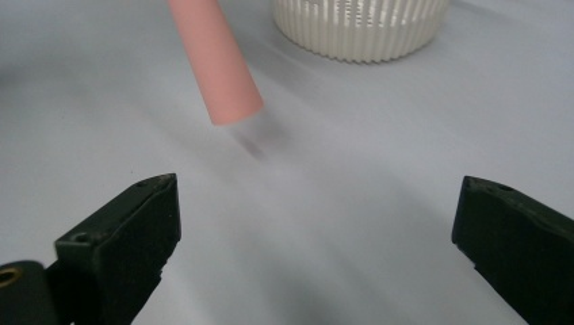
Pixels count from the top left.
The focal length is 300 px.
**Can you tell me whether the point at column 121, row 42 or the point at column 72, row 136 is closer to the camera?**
point at column 72, row 136

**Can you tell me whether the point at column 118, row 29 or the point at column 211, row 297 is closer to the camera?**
point at column 211, row 297

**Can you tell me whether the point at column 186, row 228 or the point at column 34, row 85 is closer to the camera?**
point at column 186, row 228

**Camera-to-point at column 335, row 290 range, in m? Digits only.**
0.13

